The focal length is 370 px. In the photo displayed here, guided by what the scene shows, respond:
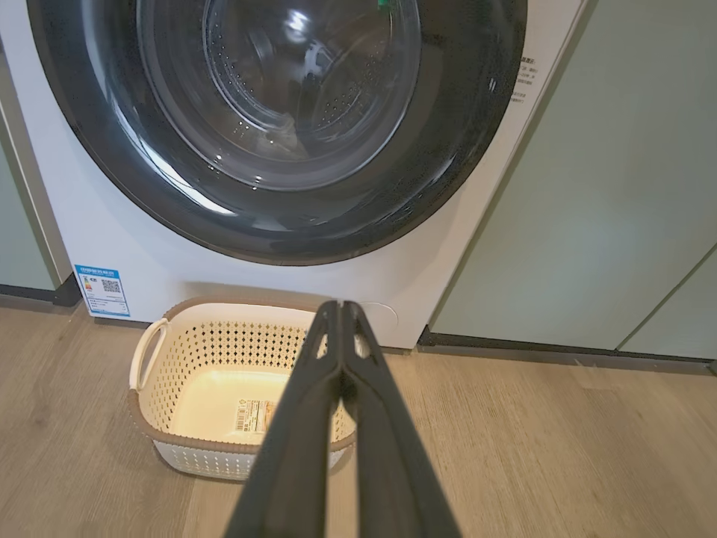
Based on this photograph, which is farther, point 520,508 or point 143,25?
point 520,508

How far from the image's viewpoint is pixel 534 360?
79.8cm

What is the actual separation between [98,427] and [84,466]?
0.06 m

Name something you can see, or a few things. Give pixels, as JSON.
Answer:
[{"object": "glass bowl", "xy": [276, 90]}]

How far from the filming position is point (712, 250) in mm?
595

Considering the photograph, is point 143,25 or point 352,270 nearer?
point 143,25

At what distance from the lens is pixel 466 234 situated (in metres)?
0.53

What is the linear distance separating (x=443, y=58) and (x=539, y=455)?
0.63 m

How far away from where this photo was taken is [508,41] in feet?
1.10

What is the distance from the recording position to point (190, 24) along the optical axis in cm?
36.2

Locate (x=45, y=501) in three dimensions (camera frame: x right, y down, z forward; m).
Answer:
(-0.395, 0.294, 0.428)

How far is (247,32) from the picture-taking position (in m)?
0.37

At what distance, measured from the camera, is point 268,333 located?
23.18 inches

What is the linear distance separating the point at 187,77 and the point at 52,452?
52.7 cm

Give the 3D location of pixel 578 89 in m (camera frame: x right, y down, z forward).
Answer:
(0.247, -0.202, 0.407)

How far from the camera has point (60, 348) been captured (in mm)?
592

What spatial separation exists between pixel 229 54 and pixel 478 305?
522mm

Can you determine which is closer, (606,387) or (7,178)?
(7,178)
